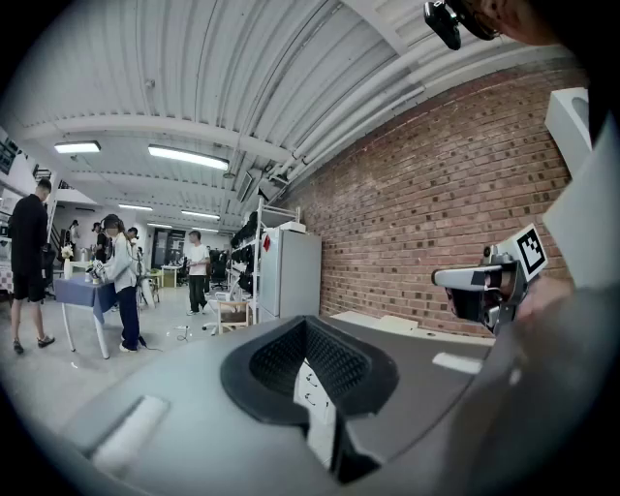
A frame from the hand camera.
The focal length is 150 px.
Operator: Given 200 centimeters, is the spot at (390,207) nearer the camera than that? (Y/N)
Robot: Y
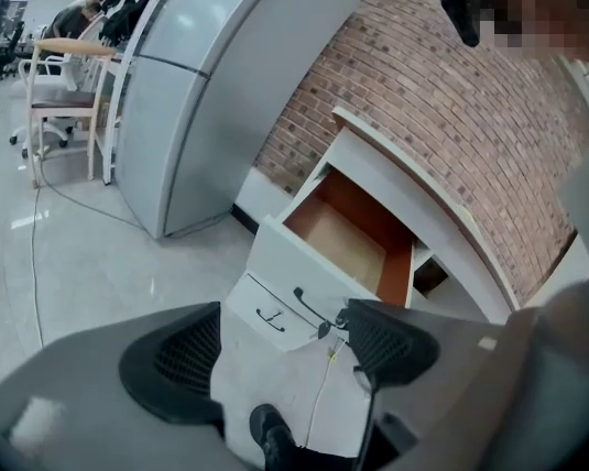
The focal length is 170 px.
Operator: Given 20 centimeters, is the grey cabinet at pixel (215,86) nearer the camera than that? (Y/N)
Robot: N
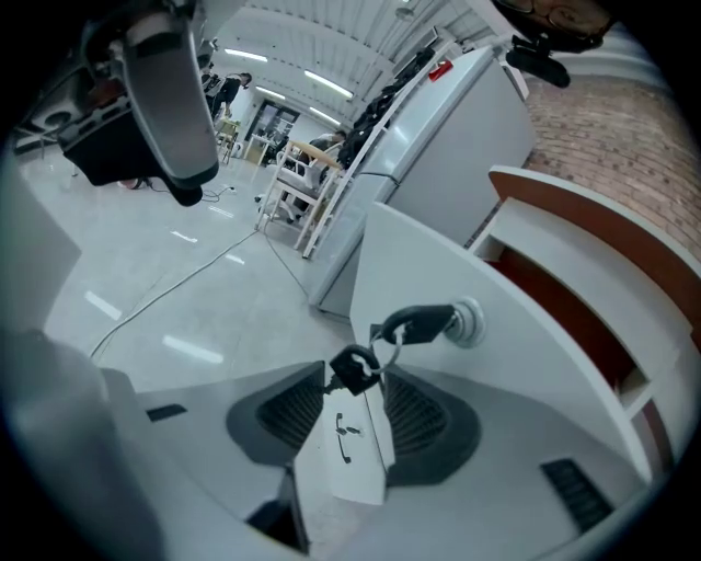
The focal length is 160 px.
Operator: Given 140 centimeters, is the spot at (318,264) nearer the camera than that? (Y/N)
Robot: Y
